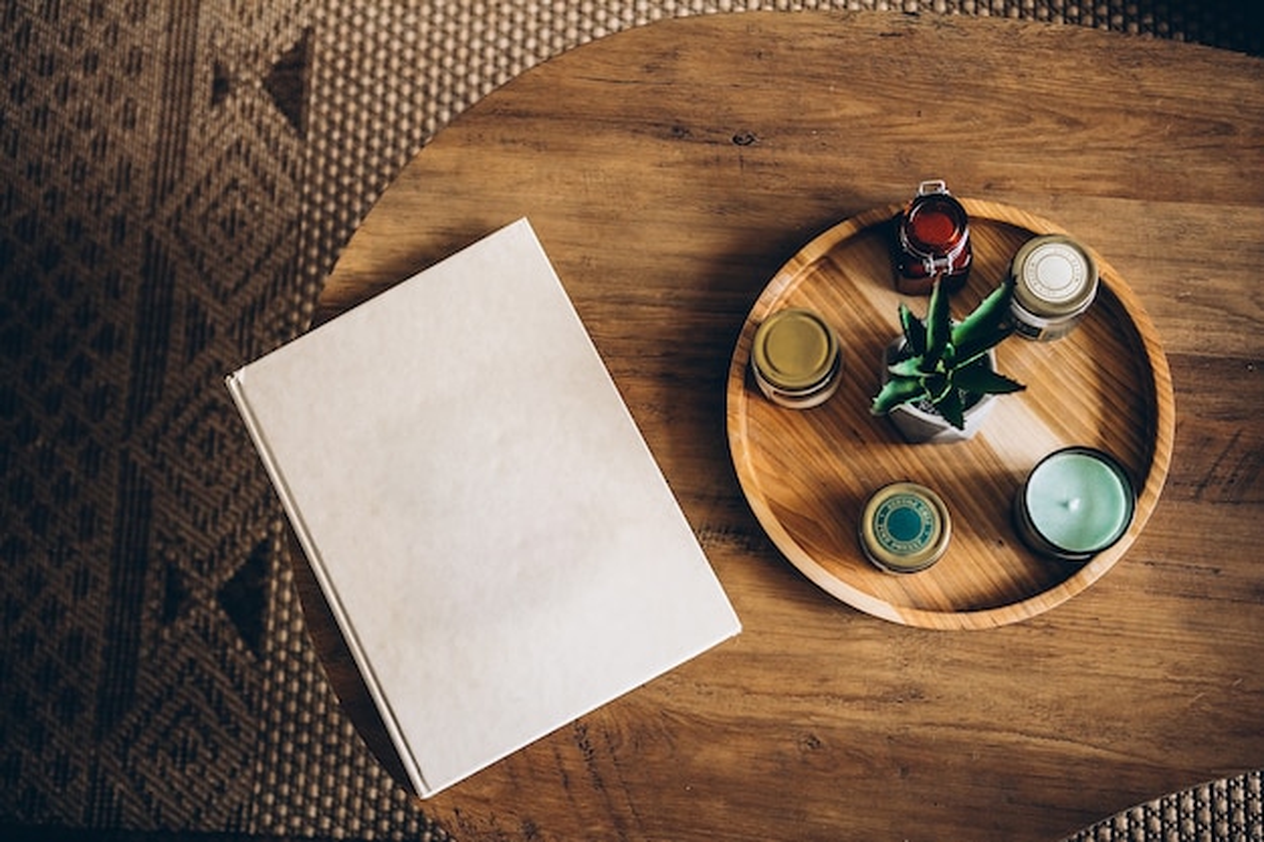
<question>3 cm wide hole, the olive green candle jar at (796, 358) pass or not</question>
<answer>No.</answer>
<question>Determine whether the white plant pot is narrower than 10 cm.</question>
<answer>Yes.</answer>
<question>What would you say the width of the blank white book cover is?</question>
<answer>The blank white book cover is approximately 22.8 cm in width.</answer>
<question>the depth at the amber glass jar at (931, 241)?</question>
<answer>The camera sees the amber glass jar at (931, 241) at a depth of 104.8 cm.</answer>
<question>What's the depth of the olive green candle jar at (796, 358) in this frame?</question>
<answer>Judging by eye, the olive green candle jar at (796, 358) is 105.6 cm from the camera.</answer>
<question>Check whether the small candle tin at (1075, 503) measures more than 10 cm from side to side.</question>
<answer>No.</answer>
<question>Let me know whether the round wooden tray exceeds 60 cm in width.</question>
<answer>No.</answer>
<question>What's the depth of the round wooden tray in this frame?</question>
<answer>From where the picture was taken, the round wooden tray is about 108.5 cm away.</answer>
